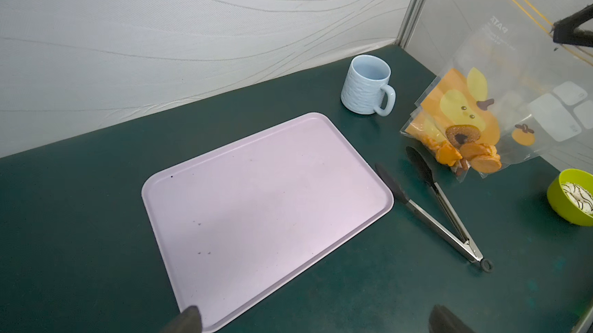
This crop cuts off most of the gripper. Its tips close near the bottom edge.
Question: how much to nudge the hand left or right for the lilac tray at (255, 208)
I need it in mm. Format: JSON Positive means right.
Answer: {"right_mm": -103}

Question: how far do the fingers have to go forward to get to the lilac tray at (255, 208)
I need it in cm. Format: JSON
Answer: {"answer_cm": 28.3}

